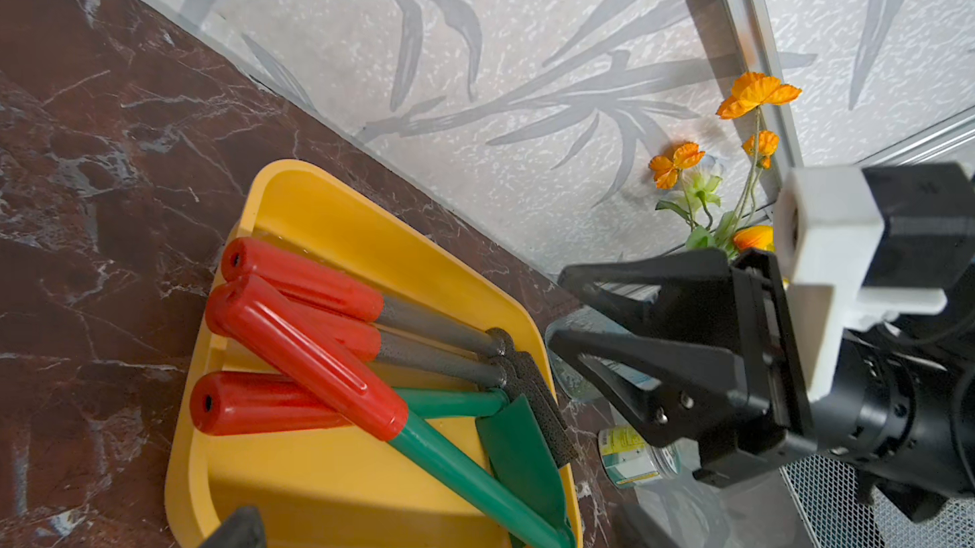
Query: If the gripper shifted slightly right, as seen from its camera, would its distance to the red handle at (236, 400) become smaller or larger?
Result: larger
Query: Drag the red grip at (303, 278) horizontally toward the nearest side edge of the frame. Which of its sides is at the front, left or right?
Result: left
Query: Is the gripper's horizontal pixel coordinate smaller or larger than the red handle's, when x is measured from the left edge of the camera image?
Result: larger
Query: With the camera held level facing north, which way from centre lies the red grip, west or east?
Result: west
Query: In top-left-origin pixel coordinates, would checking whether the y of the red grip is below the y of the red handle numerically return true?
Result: yes
